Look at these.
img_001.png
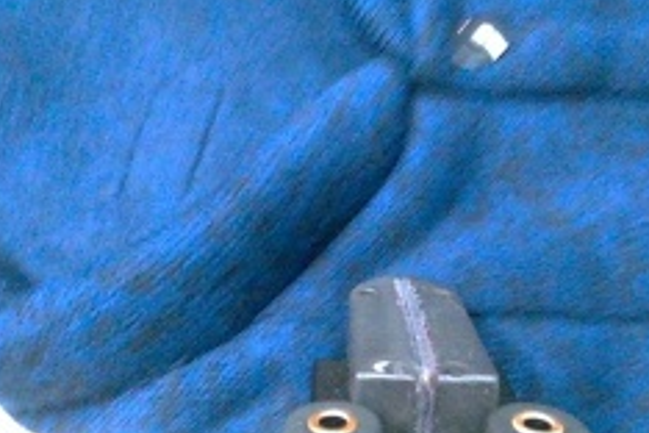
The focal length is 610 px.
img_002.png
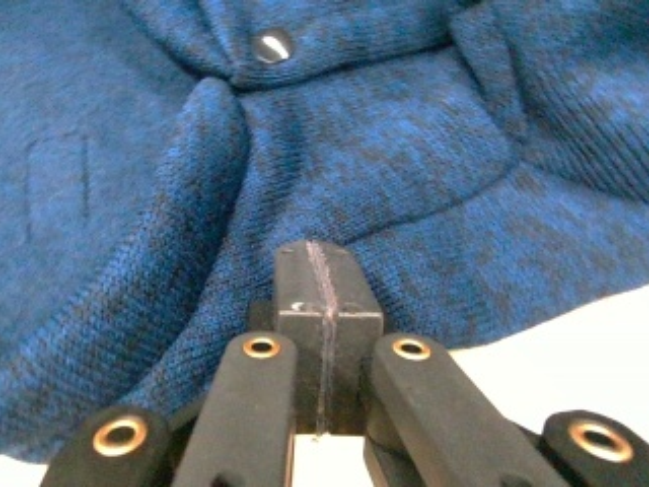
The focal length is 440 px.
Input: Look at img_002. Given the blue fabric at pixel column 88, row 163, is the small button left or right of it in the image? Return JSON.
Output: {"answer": "right"}
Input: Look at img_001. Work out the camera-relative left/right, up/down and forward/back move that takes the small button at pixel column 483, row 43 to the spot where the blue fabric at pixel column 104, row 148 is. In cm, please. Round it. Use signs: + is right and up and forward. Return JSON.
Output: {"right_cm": -9, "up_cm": -2, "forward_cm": 1}
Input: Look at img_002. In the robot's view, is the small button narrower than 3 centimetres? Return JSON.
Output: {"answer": true}
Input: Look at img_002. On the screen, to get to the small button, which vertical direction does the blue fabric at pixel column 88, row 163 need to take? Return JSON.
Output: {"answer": "up"}
